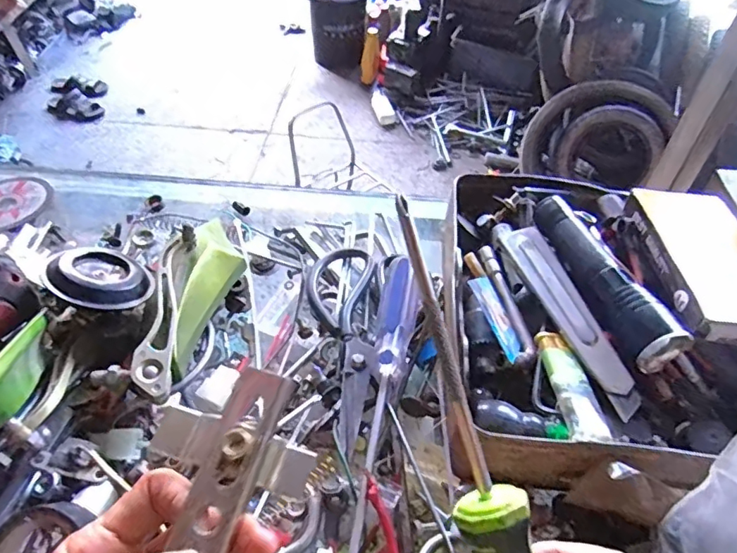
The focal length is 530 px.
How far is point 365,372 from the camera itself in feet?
1.168

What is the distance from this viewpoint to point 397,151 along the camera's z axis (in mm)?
2397

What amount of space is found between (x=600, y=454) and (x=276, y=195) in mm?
359

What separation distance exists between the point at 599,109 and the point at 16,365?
2.182 metres

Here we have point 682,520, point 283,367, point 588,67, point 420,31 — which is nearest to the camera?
point 682,520

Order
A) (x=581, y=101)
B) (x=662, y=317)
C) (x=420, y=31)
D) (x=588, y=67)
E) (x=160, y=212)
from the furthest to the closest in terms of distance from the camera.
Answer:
(x=420, y=31)
(x=588, y=67)
(x=581, y=101)
(x=160, y=212)
(x=662, y=317)

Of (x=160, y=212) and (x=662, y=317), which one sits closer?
(x=662, y=317)

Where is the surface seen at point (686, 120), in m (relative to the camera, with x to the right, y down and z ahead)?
(1.263, -0.617, 2.122)

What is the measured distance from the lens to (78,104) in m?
2.490

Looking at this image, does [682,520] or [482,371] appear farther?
[482,371]

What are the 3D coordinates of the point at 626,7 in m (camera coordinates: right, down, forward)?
(1.029, -1.071, 2.130)

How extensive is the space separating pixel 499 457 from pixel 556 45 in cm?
228.6

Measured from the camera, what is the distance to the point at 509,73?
255.2cm

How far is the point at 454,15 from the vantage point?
2611 millimetres

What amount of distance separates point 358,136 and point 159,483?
7.701 ft

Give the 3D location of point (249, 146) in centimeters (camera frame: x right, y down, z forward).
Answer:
(-50.4, -54.8, 225.5)

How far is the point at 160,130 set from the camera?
2306 millimetres

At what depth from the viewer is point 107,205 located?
1.651 ft

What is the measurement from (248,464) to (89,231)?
1.106 feet

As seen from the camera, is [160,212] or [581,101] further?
[581,101]

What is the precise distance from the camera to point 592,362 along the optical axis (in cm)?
33.6

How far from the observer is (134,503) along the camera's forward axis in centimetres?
23.6

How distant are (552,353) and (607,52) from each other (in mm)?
2315
